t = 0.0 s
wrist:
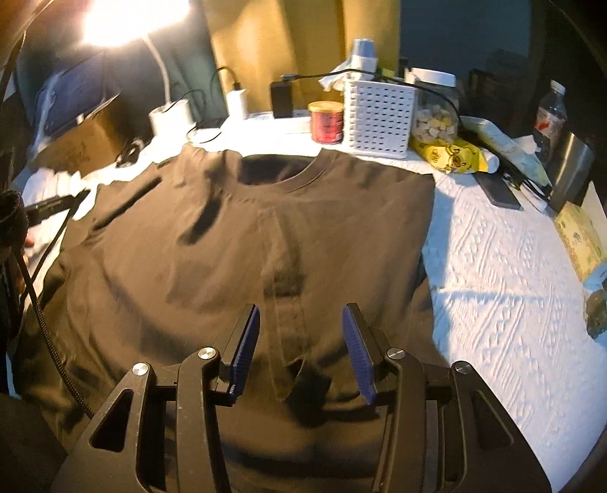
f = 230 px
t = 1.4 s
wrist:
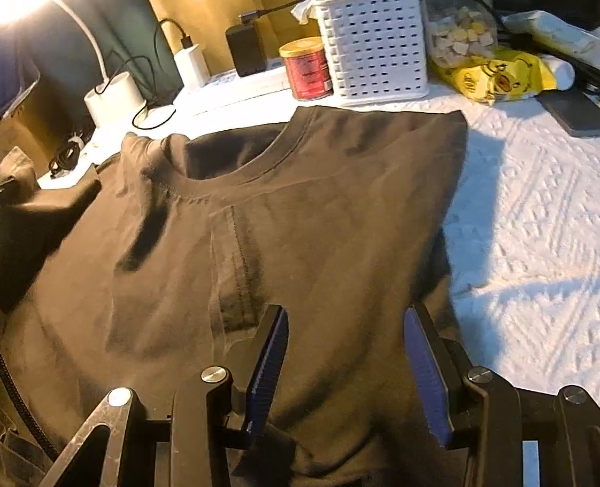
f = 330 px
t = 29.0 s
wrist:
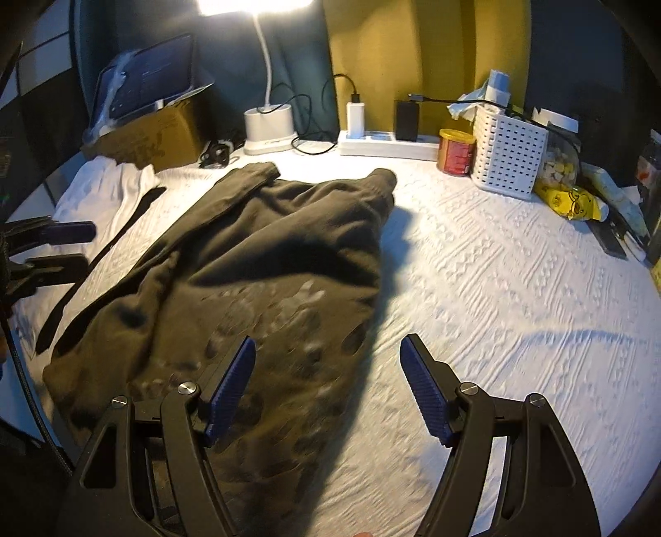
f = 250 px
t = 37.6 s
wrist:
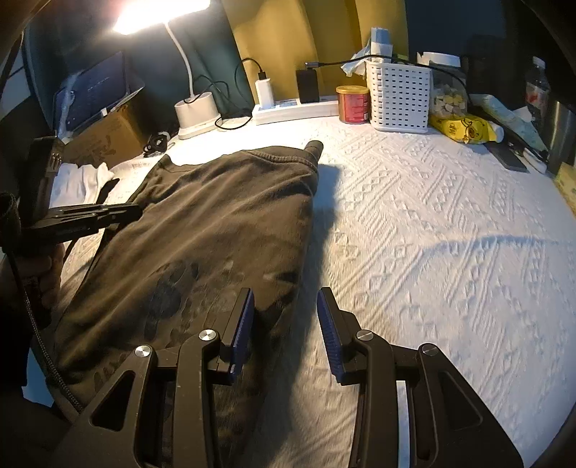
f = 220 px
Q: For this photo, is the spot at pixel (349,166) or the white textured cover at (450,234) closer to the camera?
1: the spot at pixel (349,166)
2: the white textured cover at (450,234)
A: 2: the white textured cover at (450,234)
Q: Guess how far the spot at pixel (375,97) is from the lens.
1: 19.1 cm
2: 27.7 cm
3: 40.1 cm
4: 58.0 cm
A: 2: 27.7 cm
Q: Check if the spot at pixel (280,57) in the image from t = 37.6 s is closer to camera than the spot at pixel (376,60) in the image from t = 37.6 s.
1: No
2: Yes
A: 1: No
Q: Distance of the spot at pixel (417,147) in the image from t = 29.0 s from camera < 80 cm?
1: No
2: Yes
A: 2: Yes
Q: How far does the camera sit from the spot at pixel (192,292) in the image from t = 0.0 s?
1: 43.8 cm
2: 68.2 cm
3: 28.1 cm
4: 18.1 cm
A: 4: 18.1 cm
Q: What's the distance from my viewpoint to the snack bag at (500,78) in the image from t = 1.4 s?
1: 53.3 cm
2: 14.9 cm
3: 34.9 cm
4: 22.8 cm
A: 4: 22.8 cm
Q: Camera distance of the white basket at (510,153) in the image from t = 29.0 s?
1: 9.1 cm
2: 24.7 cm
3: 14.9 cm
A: 2: 24.7 cm
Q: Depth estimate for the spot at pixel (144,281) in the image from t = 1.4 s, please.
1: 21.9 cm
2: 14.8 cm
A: 1: 21.9 cm
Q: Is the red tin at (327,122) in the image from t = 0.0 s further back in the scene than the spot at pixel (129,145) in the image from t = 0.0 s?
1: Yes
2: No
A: 2: No
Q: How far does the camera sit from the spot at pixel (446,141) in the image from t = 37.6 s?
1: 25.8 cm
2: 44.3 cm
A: 1: 25.8 cm
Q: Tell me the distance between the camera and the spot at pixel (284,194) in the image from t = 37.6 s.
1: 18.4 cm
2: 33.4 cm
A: 1: 18.4 cm
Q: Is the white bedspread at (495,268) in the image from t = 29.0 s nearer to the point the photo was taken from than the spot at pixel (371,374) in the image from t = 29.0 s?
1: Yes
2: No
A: 2: No
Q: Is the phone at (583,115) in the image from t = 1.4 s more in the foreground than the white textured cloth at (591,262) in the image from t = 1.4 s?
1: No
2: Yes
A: 1: No
